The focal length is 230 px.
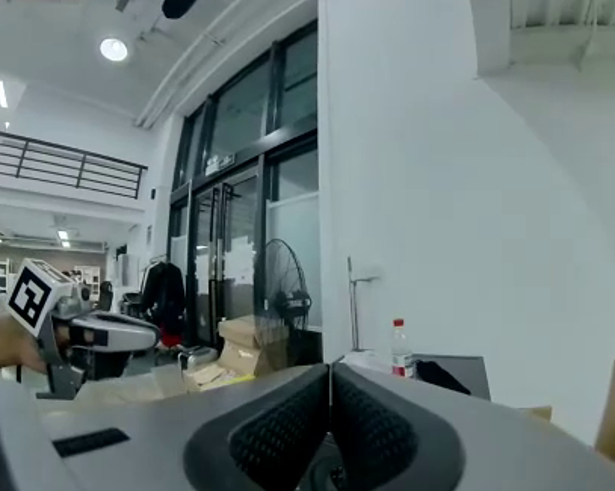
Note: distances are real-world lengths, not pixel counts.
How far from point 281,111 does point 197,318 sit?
3294 mm

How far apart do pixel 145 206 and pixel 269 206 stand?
4.285 m

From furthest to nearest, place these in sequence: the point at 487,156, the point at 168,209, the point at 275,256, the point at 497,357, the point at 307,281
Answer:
the point at 168,209
the point at 275,256
the point at 307,281
the point at 487,156
the point at 497,357

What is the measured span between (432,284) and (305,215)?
138.2 centimetres

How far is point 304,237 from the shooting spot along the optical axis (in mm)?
2187

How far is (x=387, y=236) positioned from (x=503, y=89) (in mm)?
1151

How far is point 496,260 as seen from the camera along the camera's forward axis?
0.924m

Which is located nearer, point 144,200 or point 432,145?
point 432,145

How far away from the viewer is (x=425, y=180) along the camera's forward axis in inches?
46.95

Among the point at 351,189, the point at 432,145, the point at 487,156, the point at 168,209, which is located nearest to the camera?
the point at 487,156

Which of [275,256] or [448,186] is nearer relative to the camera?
[448,186]

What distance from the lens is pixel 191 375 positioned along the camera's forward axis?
4.865 ft

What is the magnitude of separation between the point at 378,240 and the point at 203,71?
15.581 feet

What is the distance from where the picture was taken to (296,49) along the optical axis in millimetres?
2827

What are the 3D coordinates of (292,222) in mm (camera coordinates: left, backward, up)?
(153, -2314, 228)

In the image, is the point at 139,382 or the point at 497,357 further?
the point at 139,382

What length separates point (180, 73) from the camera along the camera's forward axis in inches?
147.30

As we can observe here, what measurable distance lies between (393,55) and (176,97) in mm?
4993

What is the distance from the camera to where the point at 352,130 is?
5.015 ft

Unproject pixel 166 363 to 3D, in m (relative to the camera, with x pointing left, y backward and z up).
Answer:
(2.217, -3.081, -1.784)

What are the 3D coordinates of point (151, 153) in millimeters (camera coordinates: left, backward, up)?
(4076, -5304, 2400)

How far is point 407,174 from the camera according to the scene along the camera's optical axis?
4.140ft

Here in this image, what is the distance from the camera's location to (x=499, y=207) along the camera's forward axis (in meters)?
0.933
